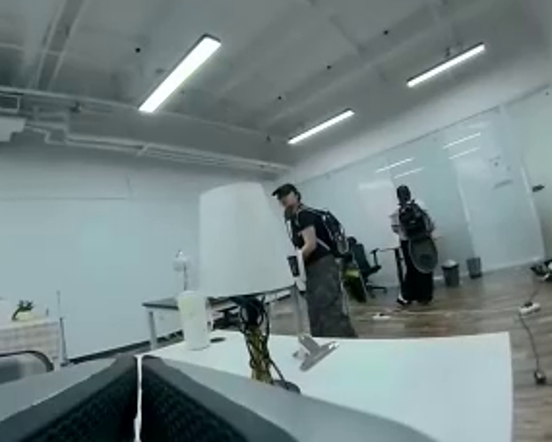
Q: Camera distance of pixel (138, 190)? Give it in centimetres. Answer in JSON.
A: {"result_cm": 364}
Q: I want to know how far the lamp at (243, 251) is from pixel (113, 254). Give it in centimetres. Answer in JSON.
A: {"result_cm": 338}
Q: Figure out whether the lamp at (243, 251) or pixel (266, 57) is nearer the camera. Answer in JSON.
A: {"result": "lamp at (243, 251)"}
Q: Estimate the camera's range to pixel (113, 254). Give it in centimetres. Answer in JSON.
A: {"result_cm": 320}
